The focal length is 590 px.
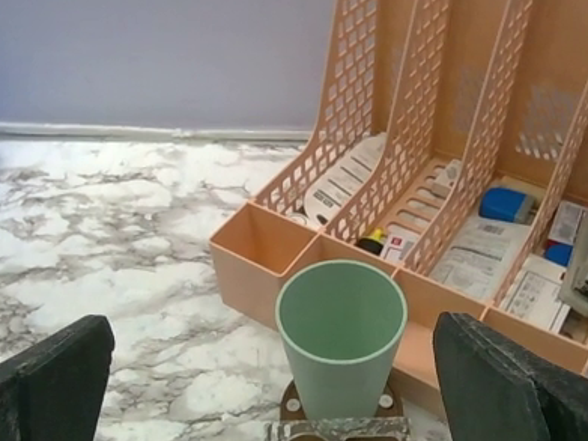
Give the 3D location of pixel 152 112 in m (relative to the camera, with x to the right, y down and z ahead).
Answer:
(-0.194, -0.148, 0.823)

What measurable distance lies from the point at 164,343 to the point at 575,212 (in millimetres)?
449

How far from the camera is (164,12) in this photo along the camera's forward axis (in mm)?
723

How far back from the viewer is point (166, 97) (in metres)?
0.804

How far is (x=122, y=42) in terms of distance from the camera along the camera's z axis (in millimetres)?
755

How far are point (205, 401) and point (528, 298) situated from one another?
0.305 m

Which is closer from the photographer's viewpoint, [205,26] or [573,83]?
[573,83]

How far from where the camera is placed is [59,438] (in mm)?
113

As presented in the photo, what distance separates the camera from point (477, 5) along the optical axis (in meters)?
0.592

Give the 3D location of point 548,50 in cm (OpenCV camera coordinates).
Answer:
(24.6, -16.4, 57.6)

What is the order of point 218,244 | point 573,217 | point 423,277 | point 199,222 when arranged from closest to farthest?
point 423,277 < point 218,244 < point 573,217 < point 199,222

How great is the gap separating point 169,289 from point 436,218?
11.04 inches

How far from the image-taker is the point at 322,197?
2.172ft

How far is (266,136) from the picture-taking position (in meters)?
0.802

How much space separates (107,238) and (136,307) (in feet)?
0.376

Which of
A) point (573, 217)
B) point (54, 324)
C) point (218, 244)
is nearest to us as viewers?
point (218, 244)

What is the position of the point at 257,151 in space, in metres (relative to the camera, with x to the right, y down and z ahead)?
(-0.047, -0.090, 0.781)

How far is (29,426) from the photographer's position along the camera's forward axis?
10.0 centimetres

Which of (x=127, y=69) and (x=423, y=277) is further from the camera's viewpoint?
(x=127, y=69)

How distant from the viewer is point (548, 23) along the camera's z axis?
56.0 cm

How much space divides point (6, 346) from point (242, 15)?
45.1 cm

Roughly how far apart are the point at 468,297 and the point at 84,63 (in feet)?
1.900

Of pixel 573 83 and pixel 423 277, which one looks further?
pixel 573 83
